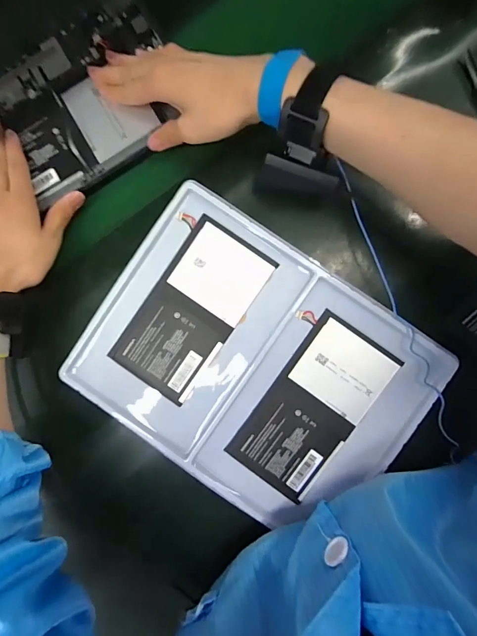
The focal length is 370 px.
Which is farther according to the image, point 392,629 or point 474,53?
point 474,53

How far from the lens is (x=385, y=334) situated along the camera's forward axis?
36.0 cm

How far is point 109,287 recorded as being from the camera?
37.4 cm

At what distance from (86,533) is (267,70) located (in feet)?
1.551

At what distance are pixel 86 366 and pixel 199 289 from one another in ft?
0.451

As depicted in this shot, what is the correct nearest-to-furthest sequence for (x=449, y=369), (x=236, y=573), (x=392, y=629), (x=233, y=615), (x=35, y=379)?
(x=392, y=629) < (x=233, y=615) < (x=236, y=573) < (x=449, y=369) < (x=35, y=379)

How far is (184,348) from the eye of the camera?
37.2 cm

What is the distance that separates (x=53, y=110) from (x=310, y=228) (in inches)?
11.27

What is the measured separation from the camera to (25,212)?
340mm

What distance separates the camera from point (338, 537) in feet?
0.840

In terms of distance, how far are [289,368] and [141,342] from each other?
0.496ft

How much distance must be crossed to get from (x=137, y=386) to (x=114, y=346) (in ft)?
0.153

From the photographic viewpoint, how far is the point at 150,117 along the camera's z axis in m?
0.367

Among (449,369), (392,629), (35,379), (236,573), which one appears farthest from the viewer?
(35,379)

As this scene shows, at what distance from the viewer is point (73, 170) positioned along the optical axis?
14.61 inches

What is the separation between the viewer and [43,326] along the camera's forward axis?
0.393 metres

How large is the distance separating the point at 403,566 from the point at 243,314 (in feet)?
0.762

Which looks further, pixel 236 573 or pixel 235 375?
pixel 235 375

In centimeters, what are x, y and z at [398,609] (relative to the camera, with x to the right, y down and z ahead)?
(8.2, 14.9, 19.0)

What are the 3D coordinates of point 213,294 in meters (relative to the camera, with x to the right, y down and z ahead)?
(-0.025, -0.024, 0.374)

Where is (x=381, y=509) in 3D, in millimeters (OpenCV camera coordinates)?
(102, 136, 264)

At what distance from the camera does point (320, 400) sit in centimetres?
36.7

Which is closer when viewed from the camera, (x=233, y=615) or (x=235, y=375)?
(x=233, y=615)
